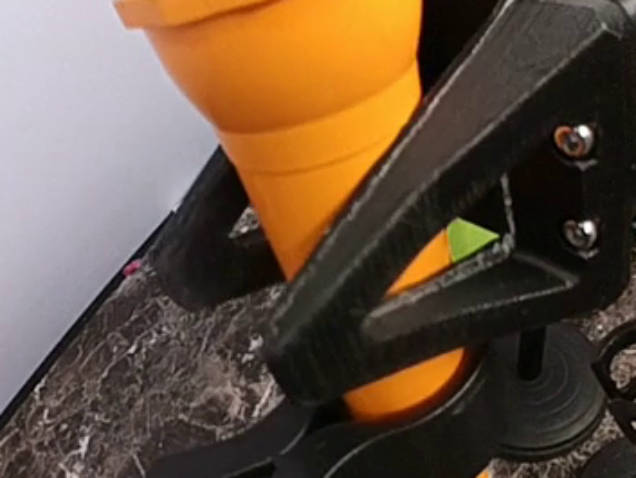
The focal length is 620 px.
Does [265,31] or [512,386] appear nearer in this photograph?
[265,31]

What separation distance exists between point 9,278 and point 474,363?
46.6cm

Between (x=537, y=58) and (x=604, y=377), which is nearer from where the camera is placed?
(x=537, y=58)

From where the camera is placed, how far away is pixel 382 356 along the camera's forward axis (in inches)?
4.06

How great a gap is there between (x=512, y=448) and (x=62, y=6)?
0.50 meters

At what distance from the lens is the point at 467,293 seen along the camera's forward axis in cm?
11.1

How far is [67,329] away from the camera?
1.819ft

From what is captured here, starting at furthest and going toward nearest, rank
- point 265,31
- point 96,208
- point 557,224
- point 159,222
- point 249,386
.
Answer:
point 159,222
point 96,208
point 249,386
point 557,224
point 265,31

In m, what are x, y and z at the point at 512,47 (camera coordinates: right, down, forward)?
(0.032, -0.032, 0.096)

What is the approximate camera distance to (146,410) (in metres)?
0.45

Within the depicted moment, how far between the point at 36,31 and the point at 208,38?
0.48 m

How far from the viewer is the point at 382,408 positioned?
130 mm

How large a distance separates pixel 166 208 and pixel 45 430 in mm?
283

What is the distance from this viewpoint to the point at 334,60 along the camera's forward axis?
0.275ft

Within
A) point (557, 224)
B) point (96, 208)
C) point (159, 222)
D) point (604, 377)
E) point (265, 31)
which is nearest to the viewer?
point (265, 31)

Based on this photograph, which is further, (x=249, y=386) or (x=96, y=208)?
(x=96, y=208)

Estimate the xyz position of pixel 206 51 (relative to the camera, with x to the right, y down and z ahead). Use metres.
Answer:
(-0.016, -0.026, 0.082)

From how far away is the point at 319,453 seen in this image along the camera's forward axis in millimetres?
128

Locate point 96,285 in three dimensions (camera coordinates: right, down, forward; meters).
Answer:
(-0.219, 0.044, 0.583)

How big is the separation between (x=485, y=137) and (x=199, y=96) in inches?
1.73

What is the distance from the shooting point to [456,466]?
0.451 ft

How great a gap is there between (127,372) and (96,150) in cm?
21.2

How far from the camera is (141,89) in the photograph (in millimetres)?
596
